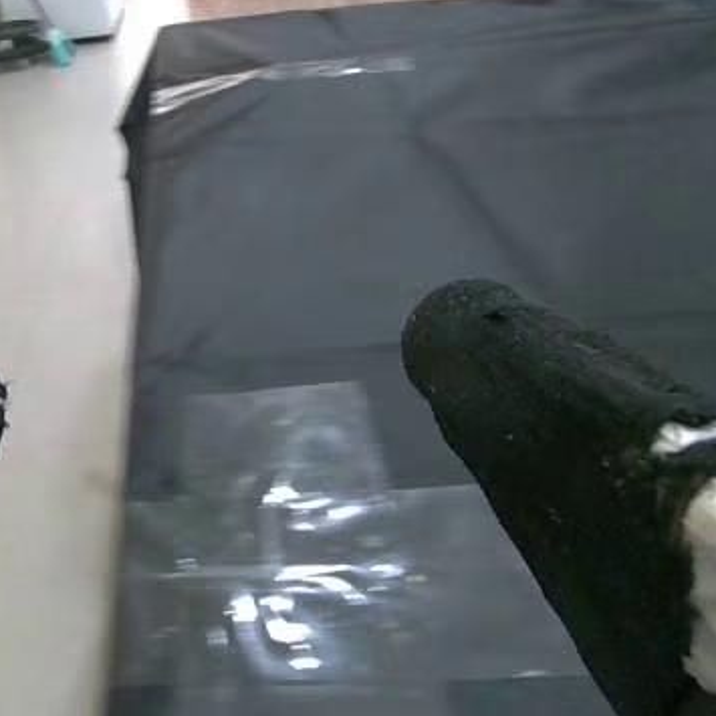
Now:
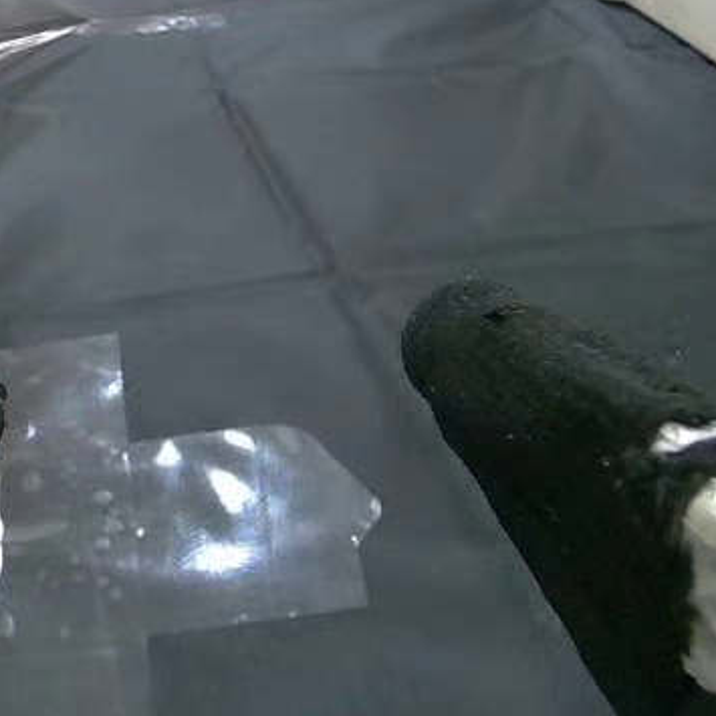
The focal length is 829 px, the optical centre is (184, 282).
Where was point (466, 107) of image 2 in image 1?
[682, 161]
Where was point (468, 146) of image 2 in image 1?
[693, 203]
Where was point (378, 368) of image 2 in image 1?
hidden
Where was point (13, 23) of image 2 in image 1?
[194, 65]
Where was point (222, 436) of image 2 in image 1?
hidden
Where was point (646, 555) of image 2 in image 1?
on the gripper
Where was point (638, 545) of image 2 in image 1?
on the gripper
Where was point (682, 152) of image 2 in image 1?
out of view
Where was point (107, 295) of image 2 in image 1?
[341, 348]
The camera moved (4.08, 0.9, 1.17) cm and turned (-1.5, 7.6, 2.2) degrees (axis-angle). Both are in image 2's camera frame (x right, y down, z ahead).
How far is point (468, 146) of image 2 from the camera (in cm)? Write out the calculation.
In image 1: (693, 203)
Lens distortion: small
Without the rotation = (693, 203) rotated by (1.5, -7.6, -2.2) degrees = (550, 171)
Parallax in x = 550 - 468 = 82 px
Pixels from centre = 550 - 184 = 366 px
Depth = (focal length * move right - pixels from centre * move ahead) / parallax = (829 * 4.08 - 366 * 1.17) / 82 = (3382.32 - 428.22) / 82 = 2954.1 / 82 = 36.0 cm
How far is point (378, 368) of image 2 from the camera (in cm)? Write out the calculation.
In image 1: hidden, so can't triangulate
Depth: about 22.6 cm
